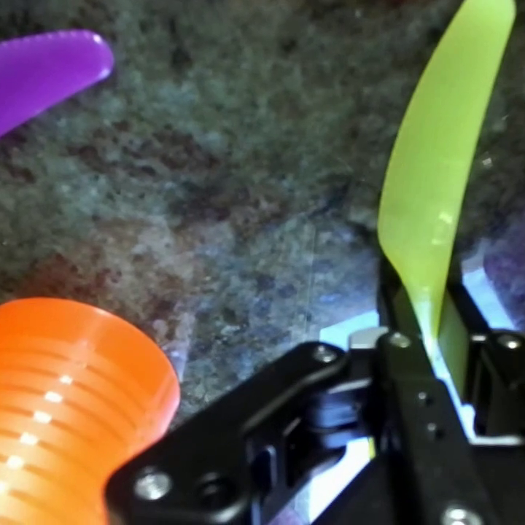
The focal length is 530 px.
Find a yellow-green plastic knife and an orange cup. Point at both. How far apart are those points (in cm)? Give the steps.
Yellow-green plastic knife: pixel (443, 139), depth ~ 14.0 cm
Orange cup: pixel (36, 408), depth ~ 14.9 cm
Offset across the image ~ 13.3 cm
Depth offset = 14.9 - 14.0 = 0.9 cm
Distance = sqrt(offset across the image**2 + depth offset**2) = sqrt(13.3**2 + 0.9**2) = 13.3 cm
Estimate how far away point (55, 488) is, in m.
0.142
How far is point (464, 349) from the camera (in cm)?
13.9
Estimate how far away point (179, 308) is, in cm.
17.8
